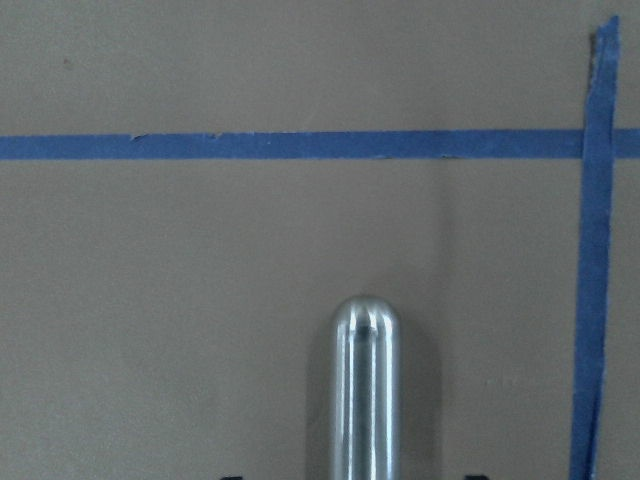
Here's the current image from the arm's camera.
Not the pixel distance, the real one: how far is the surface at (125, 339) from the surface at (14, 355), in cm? 5.2 cm.
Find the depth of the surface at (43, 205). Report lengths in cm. 18.9 cm.
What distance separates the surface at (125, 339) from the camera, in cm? 18.5 cm.
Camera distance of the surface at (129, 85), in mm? 180 mm.
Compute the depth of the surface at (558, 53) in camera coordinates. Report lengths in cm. 15.5 cm.
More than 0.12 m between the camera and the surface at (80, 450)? Yes.
